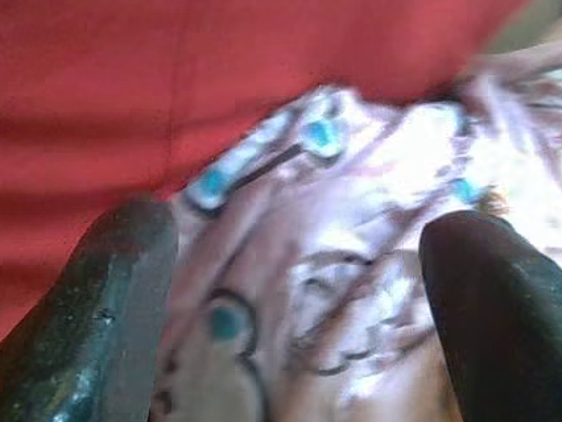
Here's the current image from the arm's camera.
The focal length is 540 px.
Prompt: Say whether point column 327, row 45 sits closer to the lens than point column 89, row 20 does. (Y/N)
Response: N

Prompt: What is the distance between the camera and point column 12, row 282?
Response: 0.291 m

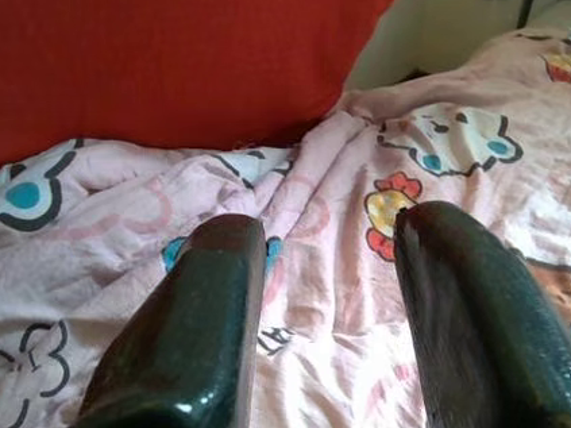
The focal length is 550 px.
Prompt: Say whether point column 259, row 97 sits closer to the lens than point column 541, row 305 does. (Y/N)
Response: N

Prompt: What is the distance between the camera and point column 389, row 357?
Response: 0.398 m

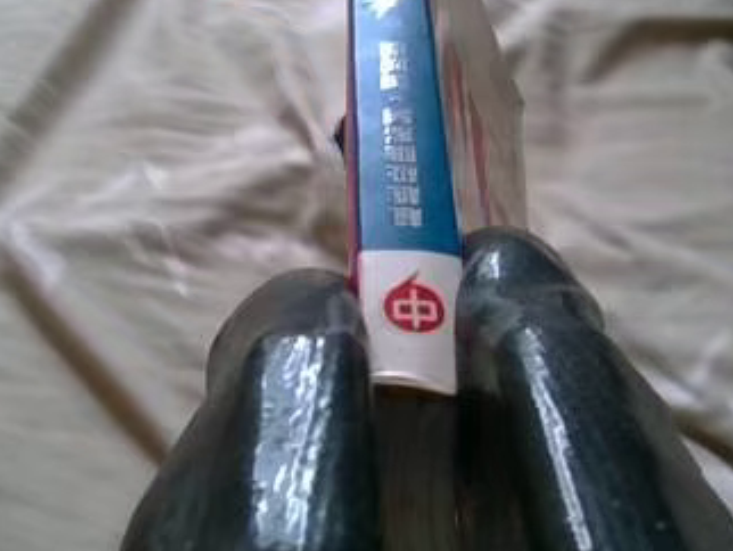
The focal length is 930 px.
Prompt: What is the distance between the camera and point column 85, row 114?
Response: 0.499 m

